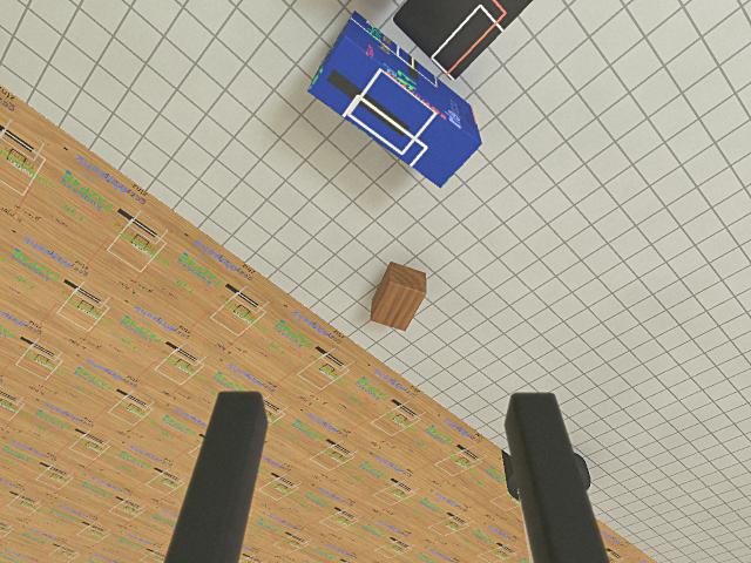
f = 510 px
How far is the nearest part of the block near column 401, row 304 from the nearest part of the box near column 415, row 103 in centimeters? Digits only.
10.2
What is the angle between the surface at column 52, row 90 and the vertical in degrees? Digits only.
90
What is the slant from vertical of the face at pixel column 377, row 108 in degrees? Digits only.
90
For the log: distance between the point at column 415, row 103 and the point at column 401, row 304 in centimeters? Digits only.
17.4
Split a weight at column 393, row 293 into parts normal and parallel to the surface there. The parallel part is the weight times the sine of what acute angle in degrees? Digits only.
0
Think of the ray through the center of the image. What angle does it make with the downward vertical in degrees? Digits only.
38
